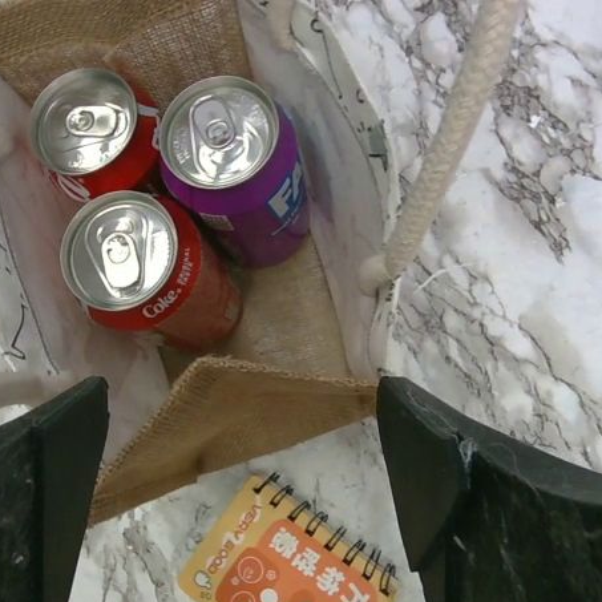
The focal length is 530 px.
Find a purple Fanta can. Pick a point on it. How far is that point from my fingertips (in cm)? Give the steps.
Where the fingertips would meet: at (242, 385), depth ≈ 14.9 cm
Purple Fanta can: at (230, 153), depth ≈ 22.9 cm
Ahead = object depth − fingertip depth = 22.9 − 14.9 = 8.0 cm
Right of the fingertips ≈ -0.9 cm
Down from the fingertips ≈ -9.2 cm
Total distance = √(ahead² + right² + down²) = √(8.0² + (-0.9)² + (-9.2)²) = 12.2 cm
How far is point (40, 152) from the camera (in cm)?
24.1
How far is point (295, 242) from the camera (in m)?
0.316
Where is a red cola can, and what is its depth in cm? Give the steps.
Location: (95, 122)
Edge pixels: (32, 144), (158, 122)
Span in the image = √((158 − 32)² + (144 − 122)²) = 128 px
Physical span ≈ 5.9 cm
Distance = focal length × physical span ÷ span in the image = 530 × 5.9 ÷ 128 = 24.4 cm
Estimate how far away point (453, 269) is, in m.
0.317
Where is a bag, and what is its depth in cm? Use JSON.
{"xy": [293, 378], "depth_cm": 17.8}
